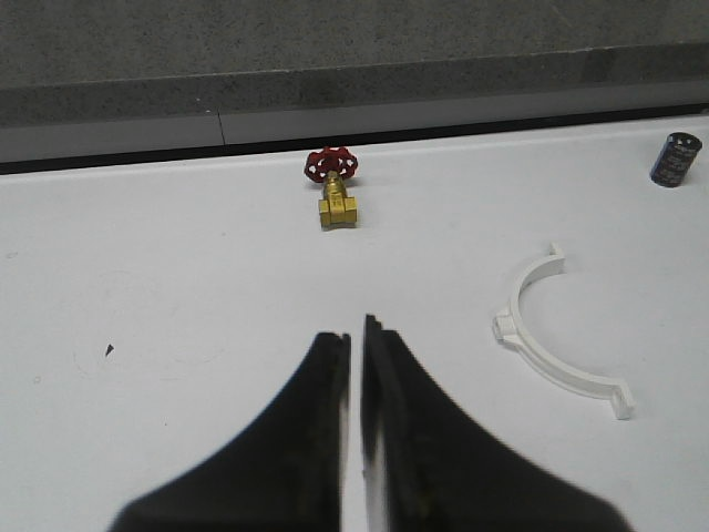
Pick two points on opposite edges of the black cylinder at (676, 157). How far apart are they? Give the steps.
Physical span ~ 5.2 cm
Opposite edges: (662, 186), (688, 134)
Span in pixels = sqrt((688 - 662)**2 + (186 - 134)**2) = 58 px
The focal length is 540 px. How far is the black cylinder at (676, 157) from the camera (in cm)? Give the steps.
Depth = focal length * physical span / span in pixels = 540 * 5.2 / 58 = 48.4 cm
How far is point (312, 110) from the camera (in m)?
0.554
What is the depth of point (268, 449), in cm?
6.9
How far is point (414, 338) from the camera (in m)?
0.420
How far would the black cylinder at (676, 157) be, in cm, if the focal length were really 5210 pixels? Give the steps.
Depth = focal length * physical span / span in pixels = 5210 * 5.2 / 58 = 467.1 cm
